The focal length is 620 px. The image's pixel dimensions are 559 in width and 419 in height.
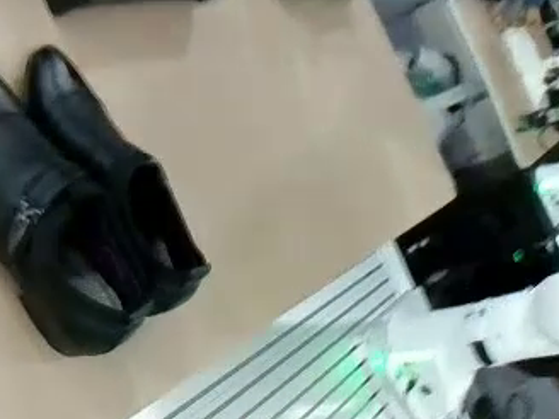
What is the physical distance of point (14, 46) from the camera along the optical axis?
555mm

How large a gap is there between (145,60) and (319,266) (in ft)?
1.08

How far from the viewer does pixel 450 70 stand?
1984mm

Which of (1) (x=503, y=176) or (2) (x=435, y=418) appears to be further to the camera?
(1) (x=503, y=176)

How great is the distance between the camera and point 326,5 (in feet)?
3.35

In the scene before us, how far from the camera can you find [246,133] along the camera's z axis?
0.76 m

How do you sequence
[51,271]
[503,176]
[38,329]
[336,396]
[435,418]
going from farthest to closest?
[503,176], [435,418], [336,396], [38,329], [51,271]

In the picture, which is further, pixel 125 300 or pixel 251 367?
pixel 251 367

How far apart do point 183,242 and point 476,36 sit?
5.625 feet

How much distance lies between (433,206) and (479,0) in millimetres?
1401

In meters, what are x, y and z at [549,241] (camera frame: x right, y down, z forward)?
(0.903, 0.088, 1.939)

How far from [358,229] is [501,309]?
0.904ft

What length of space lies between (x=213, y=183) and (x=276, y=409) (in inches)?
13.51

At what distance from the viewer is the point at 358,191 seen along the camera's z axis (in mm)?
895

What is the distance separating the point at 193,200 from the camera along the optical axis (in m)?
0.66

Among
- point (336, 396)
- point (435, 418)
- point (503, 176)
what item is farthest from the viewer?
point (503, 176)

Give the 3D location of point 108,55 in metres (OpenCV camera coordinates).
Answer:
(-0.185, -0.169, 0.640)

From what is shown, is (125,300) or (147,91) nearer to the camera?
(125,300)

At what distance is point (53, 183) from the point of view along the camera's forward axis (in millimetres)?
450

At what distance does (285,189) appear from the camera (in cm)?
77.7

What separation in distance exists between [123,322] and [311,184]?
421 millimetres

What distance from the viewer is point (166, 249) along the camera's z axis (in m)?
0.52

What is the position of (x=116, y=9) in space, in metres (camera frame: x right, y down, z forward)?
(-0.186, -0.231, 0.668)
